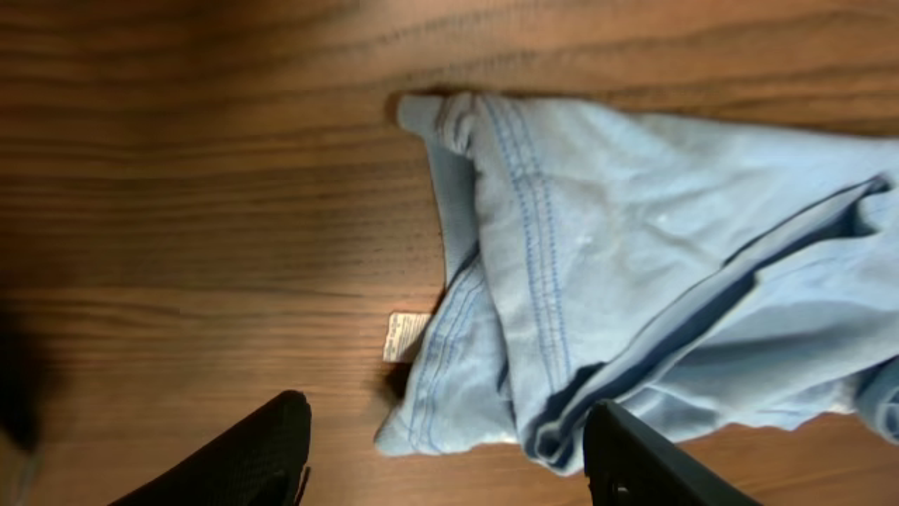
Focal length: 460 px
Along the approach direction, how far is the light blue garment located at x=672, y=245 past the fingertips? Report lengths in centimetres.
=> Approx. 11.6 centimetres.
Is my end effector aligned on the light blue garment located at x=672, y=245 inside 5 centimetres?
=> no
